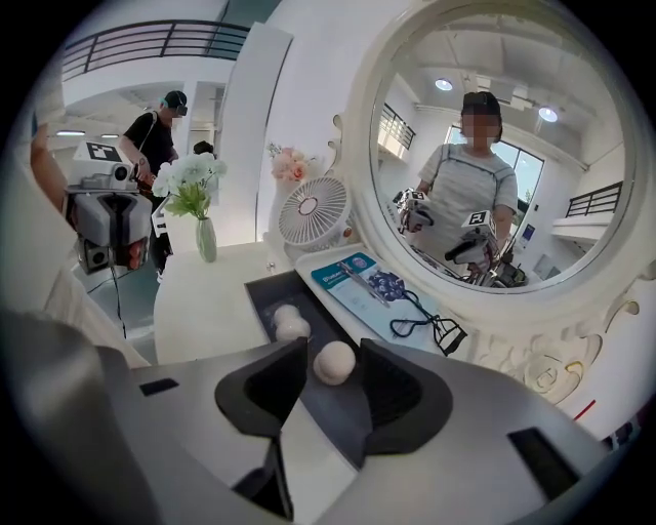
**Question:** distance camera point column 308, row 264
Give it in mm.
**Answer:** 213 millimetres

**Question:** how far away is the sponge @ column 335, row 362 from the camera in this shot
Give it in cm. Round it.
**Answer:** 13 centimetres

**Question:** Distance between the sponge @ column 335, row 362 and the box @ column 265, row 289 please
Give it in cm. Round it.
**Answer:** 13 centimetres

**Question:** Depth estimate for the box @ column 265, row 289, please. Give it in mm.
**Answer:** 194 millimetres

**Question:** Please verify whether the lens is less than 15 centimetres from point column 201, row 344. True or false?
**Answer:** False

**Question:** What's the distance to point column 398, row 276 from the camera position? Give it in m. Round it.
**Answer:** 0.23 metres

